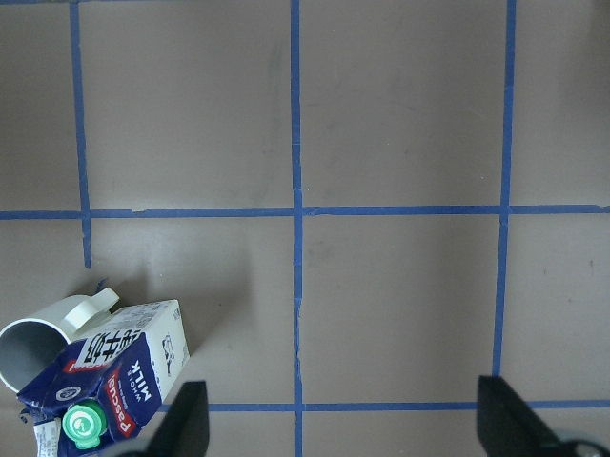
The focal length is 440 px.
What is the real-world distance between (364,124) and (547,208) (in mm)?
233

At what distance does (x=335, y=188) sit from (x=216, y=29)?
0.717 feet

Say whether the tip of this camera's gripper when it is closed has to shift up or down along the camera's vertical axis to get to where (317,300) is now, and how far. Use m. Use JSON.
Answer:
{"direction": "down", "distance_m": 0.029}

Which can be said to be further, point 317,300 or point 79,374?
point 317,300

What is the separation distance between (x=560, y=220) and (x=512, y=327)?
0.14 meters

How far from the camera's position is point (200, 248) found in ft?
1.69

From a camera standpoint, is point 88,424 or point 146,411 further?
point 146,411

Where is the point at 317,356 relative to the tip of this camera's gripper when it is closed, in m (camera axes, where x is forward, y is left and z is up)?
(0.370, 0.002, -0.098)

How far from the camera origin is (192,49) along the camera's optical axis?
0.49 m

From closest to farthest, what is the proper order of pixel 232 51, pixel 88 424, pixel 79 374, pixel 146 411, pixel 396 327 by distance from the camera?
pixel 88 424, pixel 79 374, pixel 146 411, pixel 232 51, pixel 396 327

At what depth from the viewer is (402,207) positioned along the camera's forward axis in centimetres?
50.8

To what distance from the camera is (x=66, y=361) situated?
1.253 feet

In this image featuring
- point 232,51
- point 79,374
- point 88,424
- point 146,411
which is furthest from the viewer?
point 232,51

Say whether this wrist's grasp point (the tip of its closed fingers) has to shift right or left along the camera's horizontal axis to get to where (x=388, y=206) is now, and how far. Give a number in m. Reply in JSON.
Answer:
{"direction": "right", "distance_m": 0.079}

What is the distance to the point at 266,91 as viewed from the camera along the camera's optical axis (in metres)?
0.49

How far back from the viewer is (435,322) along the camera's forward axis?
52.4 centimetres

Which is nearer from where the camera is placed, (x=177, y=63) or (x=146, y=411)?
(x=146, y=411)

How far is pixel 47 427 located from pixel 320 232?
1.029 ft

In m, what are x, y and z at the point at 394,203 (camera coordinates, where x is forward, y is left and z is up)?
(0.507, -0.096, 0.026)

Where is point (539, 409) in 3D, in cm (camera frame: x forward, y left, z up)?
(53.8, -28.1, -22.7)

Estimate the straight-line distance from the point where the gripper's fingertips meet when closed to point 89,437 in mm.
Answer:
272

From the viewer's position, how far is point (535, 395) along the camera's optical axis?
21.10 inches

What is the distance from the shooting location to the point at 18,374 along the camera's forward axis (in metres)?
0.45

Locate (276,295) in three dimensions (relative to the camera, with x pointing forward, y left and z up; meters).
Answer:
(0.521, 0.040, -0.083)

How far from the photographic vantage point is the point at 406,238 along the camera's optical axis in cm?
51.2

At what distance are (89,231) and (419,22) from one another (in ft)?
1.46

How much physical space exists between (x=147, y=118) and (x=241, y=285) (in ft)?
0.72
